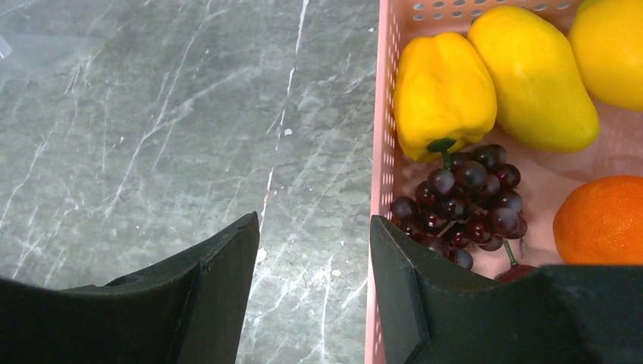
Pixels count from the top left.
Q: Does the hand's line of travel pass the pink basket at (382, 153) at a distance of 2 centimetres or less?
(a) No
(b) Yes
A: a
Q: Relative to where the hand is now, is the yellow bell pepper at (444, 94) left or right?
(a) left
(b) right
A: b
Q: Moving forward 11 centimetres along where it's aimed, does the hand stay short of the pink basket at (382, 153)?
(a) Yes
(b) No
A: b
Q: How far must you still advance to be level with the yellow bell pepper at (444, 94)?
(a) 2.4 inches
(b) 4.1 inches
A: b
